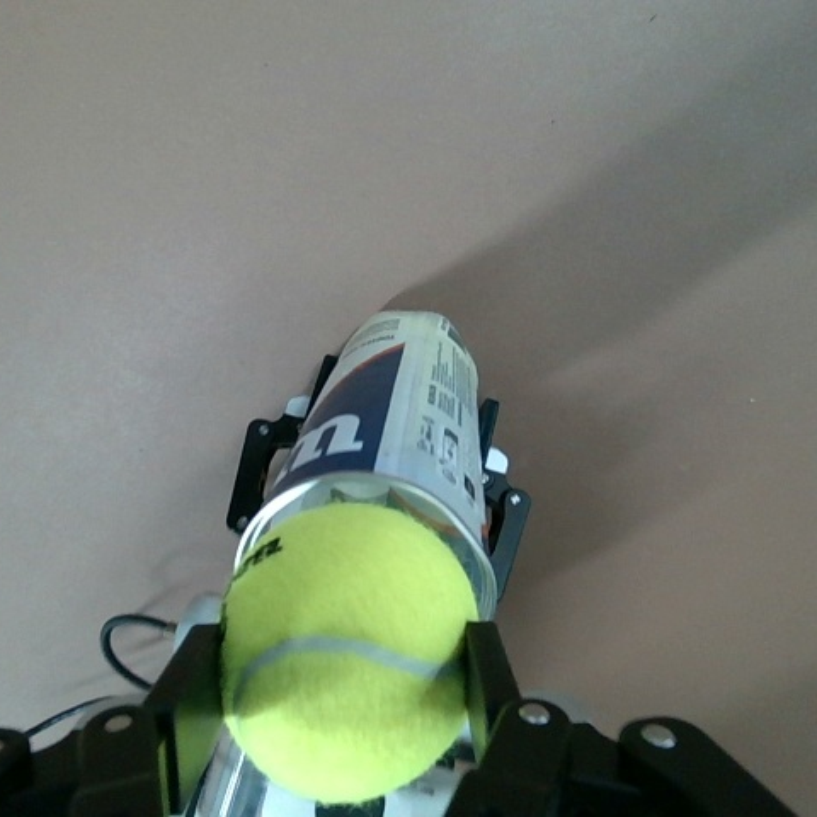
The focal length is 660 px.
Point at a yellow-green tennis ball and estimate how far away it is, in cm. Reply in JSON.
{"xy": [351, 605], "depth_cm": 13.8}
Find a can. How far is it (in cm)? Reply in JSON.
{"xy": [388, 434], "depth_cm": 19.3}
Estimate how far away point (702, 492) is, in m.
0.388
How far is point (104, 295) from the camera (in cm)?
37.0
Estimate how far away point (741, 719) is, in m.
0.444
